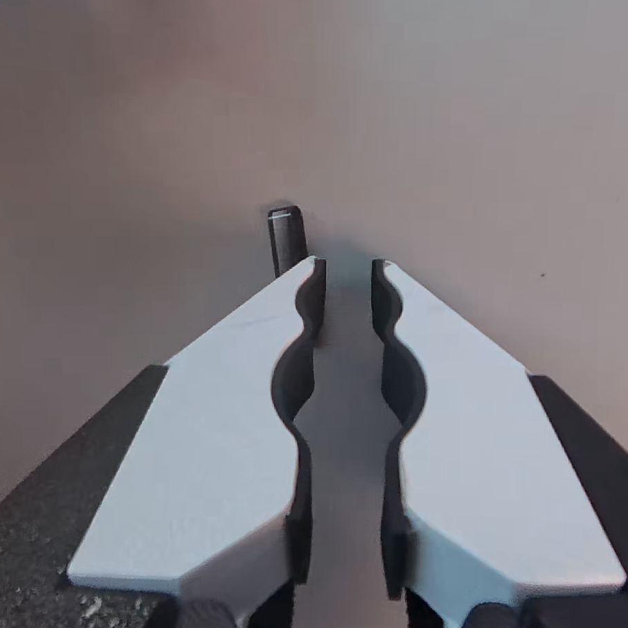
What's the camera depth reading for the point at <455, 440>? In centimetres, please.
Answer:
The depth is 8.0 centimeters.
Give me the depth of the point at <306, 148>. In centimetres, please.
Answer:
16.2 centimeters, roughly.
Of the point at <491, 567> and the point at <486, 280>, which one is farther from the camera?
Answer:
That would be the point at <486, 280>.
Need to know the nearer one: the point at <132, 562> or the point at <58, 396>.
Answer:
Looks like the point at <132, 562>.
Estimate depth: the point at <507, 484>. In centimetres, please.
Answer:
Maybe 7.3 centimeters.
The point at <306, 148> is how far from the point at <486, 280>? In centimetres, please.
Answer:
Straight line: 6.5 centimeters.
